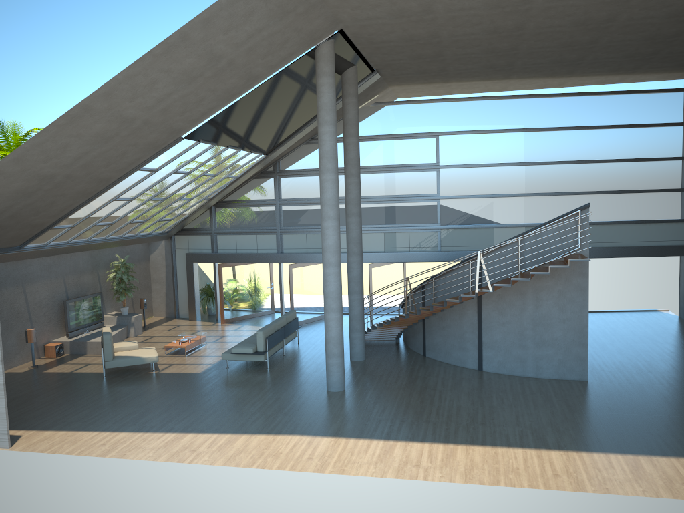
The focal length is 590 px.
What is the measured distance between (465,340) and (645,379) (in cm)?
369

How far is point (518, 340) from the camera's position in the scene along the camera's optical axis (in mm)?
12556

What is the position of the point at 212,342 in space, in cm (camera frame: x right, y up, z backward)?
(-366, -242, -1668)

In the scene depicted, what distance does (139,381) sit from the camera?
13151 mm

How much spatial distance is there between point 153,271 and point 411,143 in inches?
394

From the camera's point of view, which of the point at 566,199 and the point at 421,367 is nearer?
the point at 421,367

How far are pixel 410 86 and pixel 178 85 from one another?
9.05 meters

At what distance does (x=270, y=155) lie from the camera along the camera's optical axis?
55.8ft

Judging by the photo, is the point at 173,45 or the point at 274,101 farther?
the point at 274,101

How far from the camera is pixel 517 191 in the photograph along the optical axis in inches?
679

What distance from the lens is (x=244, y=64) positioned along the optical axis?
34.4 ft

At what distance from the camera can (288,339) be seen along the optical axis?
50.9ft

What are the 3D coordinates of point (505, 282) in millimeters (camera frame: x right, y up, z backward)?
(3191, -515, -11573)

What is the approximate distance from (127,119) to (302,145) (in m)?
8.57

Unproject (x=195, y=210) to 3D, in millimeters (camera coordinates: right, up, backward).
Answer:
(-4627, 1444, -18694)

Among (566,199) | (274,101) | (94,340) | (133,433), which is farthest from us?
(566,199)

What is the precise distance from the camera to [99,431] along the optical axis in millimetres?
10214

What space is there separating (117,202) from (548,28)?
1013 cm

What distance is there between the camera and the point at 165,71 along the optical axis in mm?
9164

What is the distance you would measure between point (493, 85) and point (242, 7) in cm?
1091

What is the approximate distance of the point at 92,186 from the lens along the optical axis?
1213 cm

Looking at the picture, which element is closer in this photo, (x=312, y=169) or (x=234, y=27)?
(x=234, y=27)

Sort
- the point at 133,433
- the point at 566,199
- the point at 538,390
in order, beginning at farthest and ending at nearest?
the point at 566,199 > the point at 538,390 > the point at 133,433
